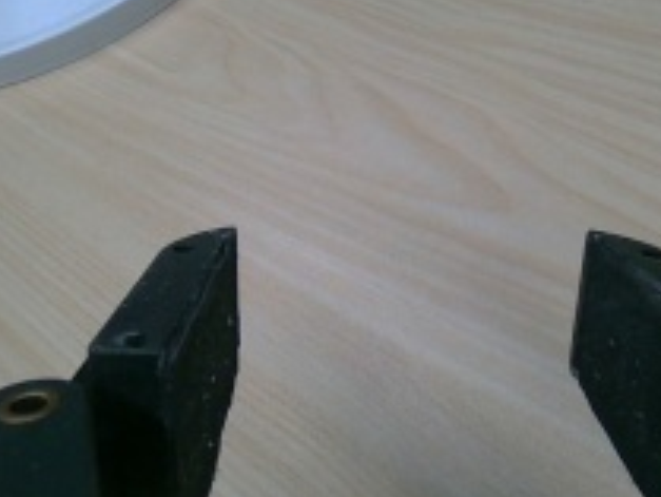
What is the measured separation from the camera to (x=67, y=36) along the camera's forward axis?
0.243 m

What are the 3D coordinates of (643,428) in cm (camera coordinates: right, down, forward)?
(3.8, 2.2, 8.2)

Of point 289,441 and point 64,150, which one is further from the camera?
point 64,150

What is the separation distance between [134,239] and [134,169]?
28mm

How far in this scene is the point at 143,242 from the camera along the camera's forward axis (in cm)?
19.0

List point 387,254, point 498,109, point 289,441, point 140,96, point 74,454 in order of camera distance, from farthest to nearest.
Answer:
point 140,96 → point 498,109 → point 387,254 → point 289,441 → point 74,454

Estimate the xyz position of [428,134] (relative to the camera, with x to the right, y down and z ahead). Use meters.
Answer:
(0.029, -0.033, 0.199)

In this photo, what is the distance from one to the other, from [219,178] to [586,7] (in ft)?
0.434

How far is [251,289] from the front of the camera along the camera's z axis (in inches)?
6.91

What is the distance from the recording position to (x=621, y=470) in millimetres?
136

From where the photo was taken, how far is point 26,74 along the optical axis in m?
0.244

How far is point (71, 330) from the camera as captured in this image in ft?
0.578

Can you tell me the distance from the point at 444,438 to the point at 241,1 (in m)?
0.181

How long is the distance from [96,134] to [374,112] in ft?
0.295

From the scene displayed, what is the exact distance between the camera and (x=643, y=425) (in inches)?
3.24

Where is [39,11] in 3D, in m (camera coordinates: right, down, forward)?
(-0.109, -0.089, 0.254)

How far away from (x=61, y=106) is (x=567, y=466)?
192 millimetres

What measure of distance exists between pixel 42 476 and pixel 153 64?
0.203 metres

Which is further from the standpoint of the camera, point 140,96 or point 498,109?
point 140,96

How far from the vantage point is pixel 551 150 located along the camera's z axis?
188 mm

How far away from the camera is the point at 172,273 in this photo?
86 millimetres

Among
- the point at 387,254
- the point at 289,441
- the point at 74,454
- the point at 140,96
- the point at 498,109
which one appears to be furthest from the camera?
the point at 140,96

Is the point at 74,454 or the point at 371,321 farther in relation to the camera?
the point at 371,321
